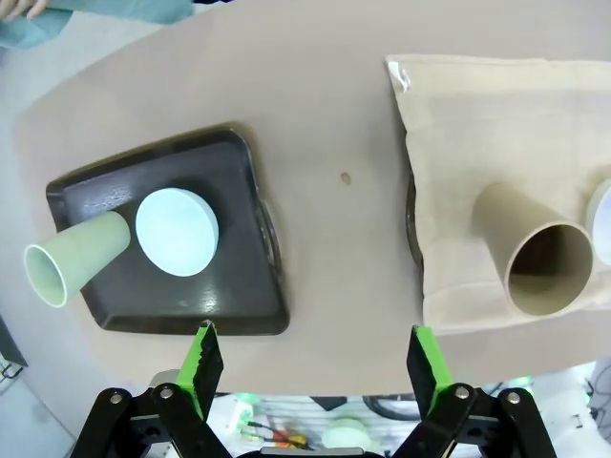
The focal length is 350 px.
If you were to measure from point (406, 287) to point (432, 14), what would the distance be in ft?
1.103

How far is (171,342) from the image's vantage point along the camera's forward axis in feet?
1.848

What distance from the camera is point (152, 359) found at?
59.5 centimetres

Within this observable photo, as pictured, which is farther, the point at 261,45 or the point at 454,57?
the point at 261,45

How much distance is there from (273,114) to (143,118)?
184 millimetres

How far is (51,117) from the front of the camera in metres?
0.439

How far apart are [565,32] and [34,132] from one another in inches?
31.74

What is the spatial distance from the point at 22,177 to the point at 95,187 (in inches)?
8.78

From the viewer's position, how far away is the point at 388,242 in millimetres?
419

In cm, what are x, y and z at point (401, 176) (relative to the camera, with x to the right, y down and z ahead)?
(10.9, -6.9, 38.5)

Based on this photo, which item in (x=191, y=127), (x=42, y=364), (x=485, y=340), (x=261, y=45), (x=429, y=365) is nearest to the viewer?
(x=429, y=365)

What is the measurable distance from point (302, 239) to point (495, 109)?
0.281 meters

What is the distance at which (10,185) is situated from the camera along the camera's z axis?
1.532m

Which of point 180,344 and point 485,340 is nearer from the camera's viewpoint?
point 485,340

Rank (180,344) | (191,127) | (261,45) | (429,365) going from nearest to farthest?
(429,365)
(261,45)
(191,127)
(180,344)

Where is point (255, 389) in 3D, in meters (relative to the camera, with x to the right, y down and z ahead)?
(-0.090, 0.272, 0.569)

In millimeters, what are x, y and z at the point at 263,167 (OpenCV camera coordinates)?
(-52, -83, 412)

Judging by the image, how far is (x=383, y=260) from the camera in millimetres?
430

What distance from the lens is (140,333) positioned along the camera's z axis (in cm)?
52.6

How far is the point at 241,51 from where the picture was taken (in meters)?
0.361

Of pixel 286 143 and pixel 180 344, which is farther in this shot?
pixel 180 344

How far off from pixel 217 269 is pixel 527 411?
439 millimetres

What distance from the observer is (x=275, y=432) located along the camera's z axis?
0.792 m
